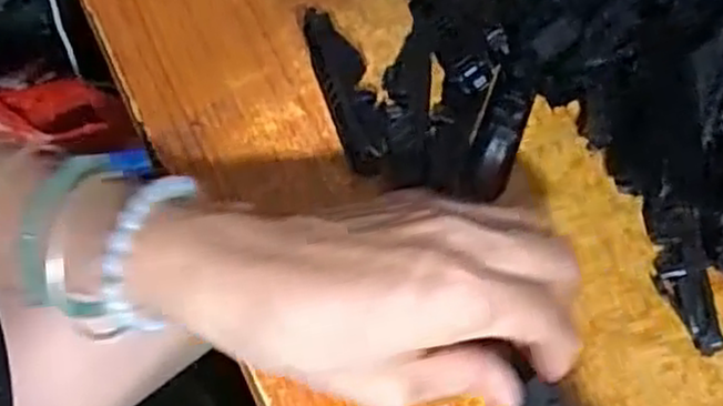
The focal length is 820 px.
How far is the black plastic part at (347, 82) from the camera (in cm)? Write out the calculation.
Opposite edges: (312, 8), (376, 180)
True size ~ 8.3 cm
Size in pixels = sqrt((376 - 312)**2 + (180 - 8)**2) = 184 px
Distance = focal length * true size / size in pixels = 820 * 8.3 / 184 = 37.0 cm
